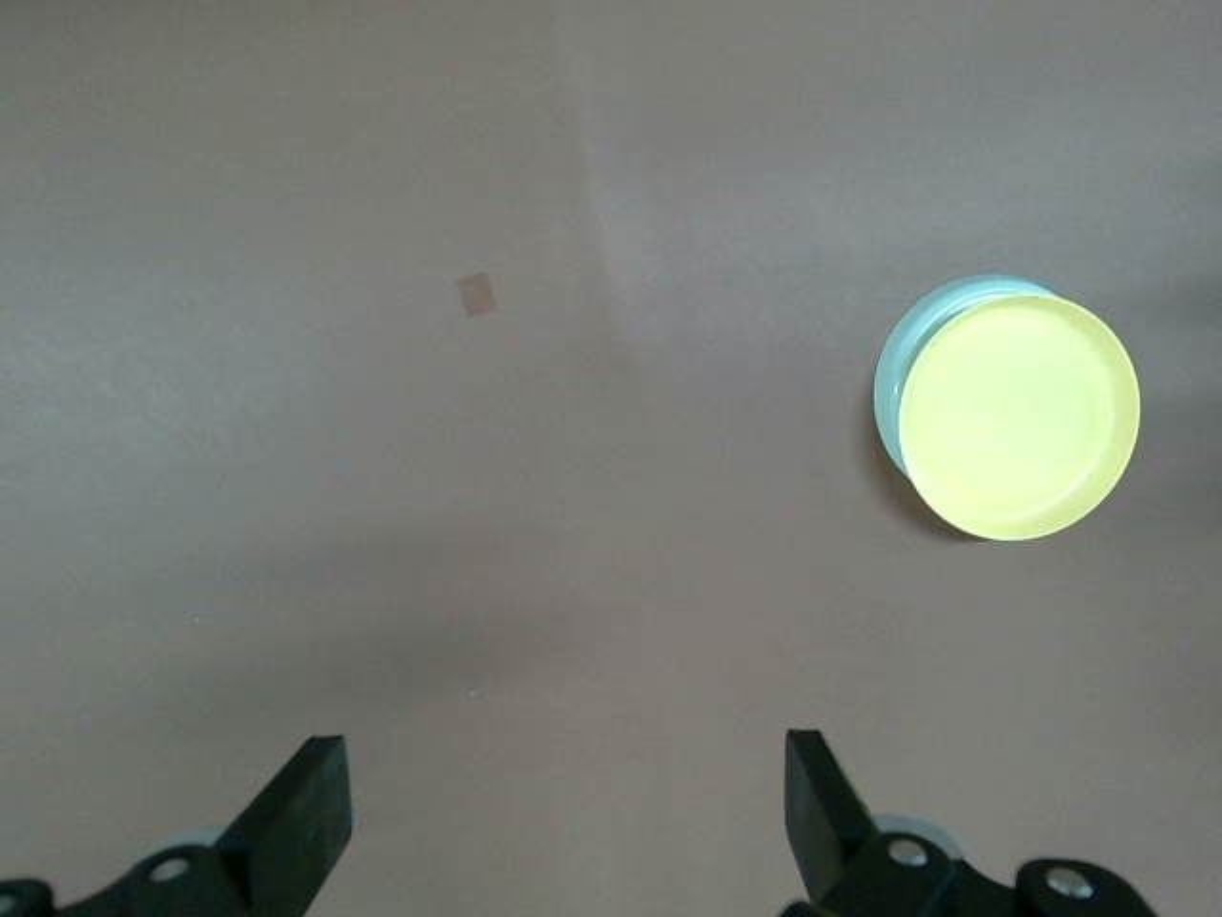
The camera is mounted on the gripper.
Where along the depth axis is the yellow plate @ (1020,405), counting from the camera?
56.5 cm
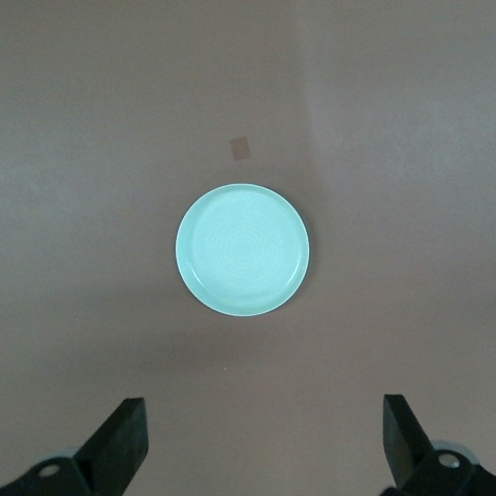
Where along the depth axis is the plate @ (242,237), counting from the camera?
56.3 cm
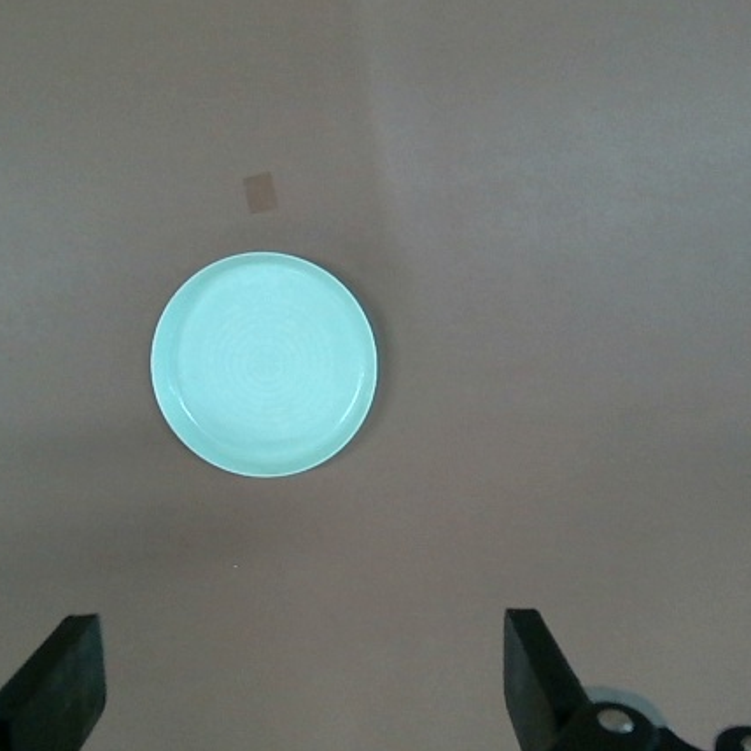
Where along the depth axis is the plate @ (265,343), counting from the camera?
56.3 cm
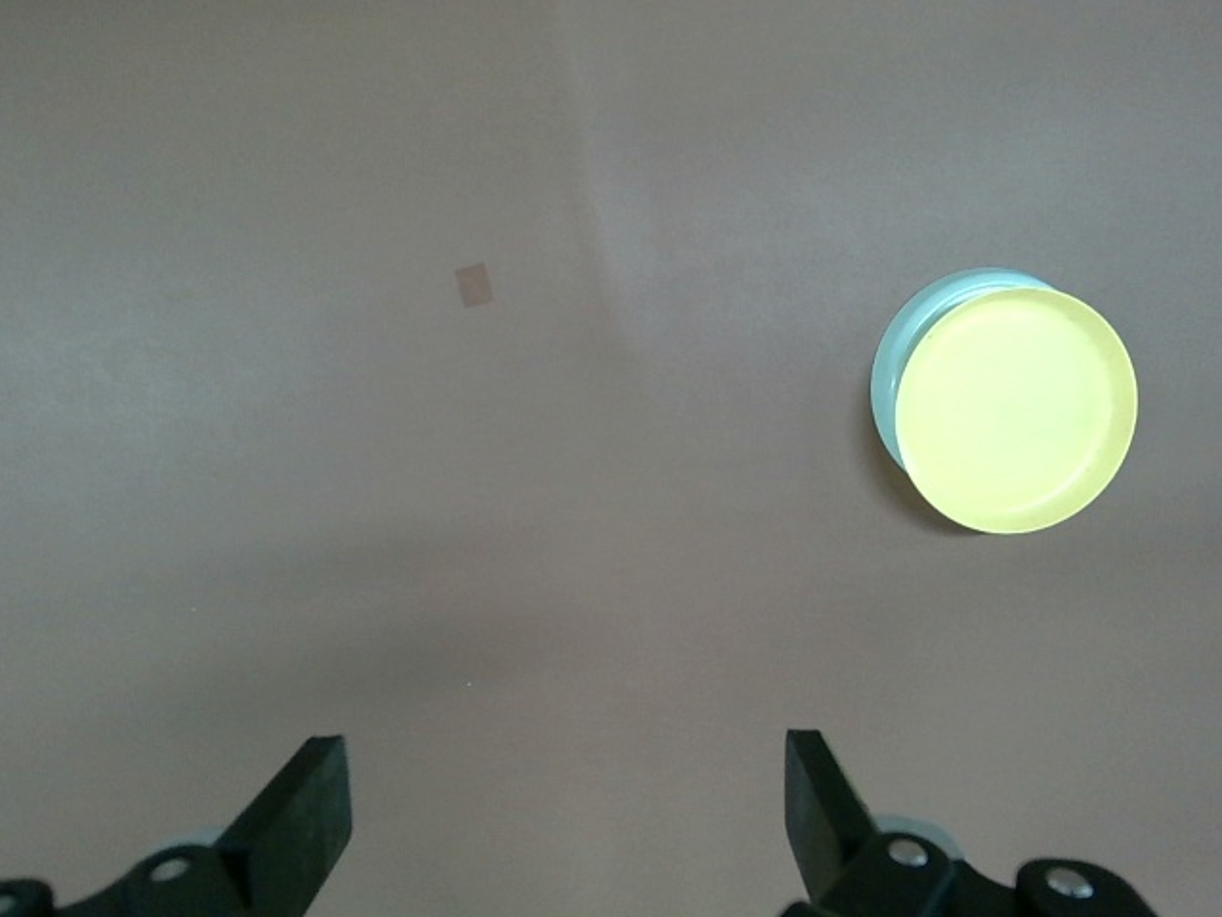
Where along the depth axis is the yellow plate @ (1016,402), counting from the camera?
56.4 cm
